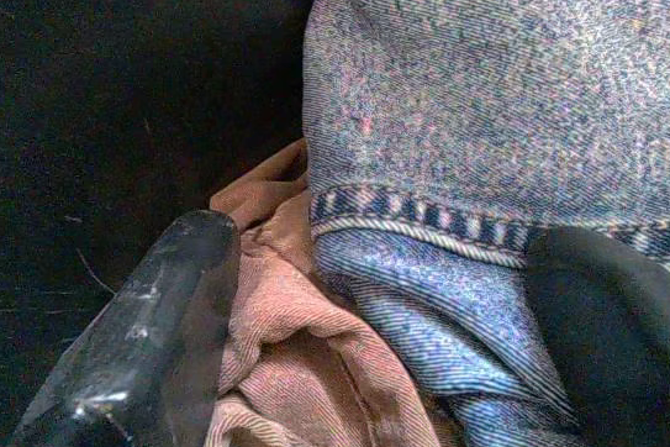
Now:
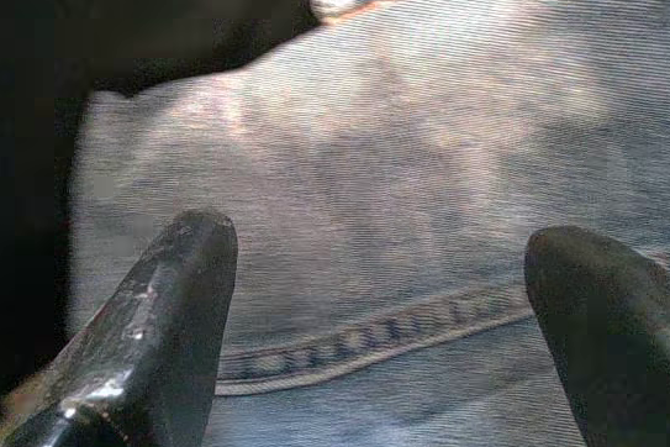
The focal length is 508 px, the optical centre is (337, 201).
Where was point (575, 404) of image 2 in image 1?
on the gripper
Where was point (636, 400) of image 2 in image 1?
on the gripper
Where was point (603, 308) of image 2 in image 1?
on the gripper
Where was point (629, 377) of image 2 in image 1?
on the gripper
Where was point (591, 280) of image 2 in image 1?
on the gripper
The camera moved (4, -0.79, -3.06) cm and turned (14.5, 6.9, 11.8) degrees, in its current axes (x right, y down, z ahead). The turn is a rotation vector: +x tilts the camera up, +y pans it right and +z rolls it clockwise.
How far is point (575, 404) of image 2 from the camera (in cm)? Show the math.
Match in image 1: it moves with the camera, so can't triangulate
Estimated depth ~ 8.7 cm
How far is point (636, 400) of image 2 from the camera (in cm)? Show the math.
Match in image 1: it moves with the camera, so can't triangulate
Estimated depth ~ 7.0 cm
